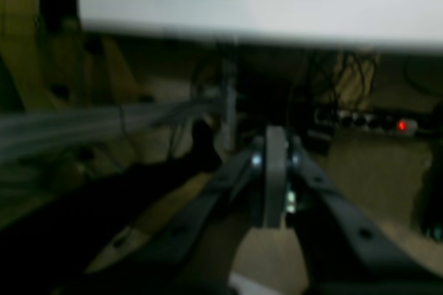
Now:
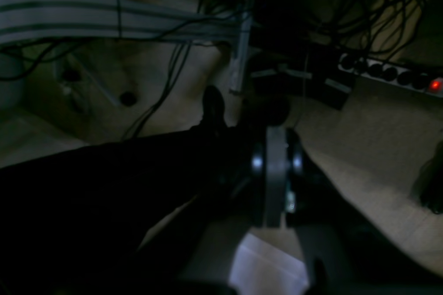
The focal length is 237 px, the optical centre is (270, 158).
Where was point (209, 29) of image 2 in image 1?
[198, 108]
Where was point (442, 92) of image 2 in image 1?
[409, 131]
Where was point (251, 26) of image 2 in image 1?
[237, 97]
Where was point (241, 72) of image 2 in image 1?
[232, 134]
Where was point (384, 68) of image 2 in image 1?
[354, 116]
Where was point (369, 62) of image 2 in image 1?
[339, 113]
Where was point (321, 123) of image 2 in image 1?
hidden
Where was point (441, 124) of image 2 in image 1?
[420, 156]
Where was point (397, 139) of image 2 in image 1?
[383, 175]
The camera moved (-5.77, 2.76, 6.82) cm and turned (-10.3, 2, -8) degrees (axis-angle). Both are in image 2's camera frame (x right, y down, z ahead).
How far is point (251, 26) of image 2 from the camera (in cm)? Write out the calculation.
Same point in image 1: (237, 97)
Lens distortion: small
Corrected for the turn = (237, 97) rotated by (10.3, -2, 8) degrees = (239, 43)
Parallax in y = 43 - 26 = 17 px
Pixels from centre = 43 - 158 = -115 px
Depth = (focal length * move down - pixels from centre * move ahead) / parallax = (237 * 2.76 - (-115) * 6.82) / 17 = (654.12 - (-784.3)) / 17 = 1438.42 / 17 = 84.6 cm
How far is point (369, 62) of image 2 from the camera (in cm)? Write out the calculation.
Same point in image 1: (339, 113)
Lens distortion: small
Corrected for the turn = (339, 113) rotated by (10.3, -2, 8) degrees = (342, 78)
Parallax in x = 342 - 369 = -27 px
Pixels from centre = 342 - 270 = 72 px
Depth = (focal length * move right - pixels from centre * move ahead) / parallax = (237 * (-5.77) - 72 * 6.82) / (-27) = (-1367.49 - 491.04) / (-27) = -1858.53 / (-27) = 68.8 cm
